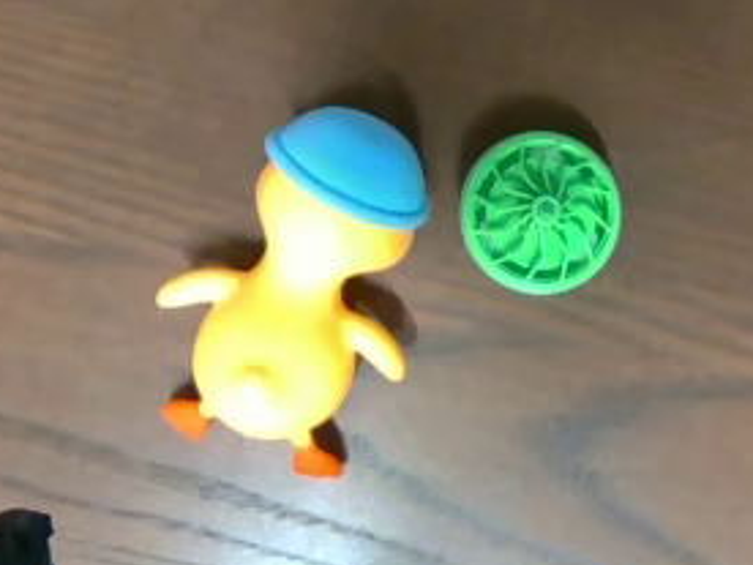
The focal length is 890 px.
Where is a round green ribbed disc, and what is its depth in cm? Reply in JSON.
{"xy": [544, 216], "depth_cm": 28.0}
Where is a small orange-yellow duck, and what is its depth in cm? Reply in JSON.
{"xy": [342, 203], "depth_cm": 25.5}
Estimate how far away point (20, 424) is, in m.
0.30
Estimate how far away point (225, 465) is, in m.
0.30
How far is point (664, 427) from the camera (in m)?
0.31
